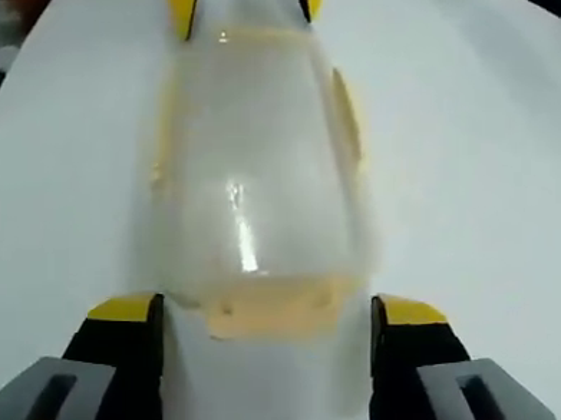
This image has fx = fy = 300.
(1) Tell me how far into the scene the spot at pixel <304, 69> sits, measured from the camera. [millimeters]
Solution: 198 mm
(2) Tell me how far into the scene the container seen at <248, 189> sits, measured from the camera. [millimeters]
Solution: 159 mm
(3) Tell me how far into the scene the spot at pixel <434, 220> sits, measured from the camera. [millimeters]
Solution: 166 mm
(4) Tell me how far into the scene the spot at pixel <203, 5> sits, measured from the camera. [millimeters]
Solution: 221 mm
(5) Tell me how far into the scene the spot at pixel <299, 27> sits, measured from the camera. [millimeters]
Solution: 218 mm
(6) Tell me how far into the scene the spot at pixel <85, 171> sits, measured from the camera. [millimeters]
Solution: 152 mm
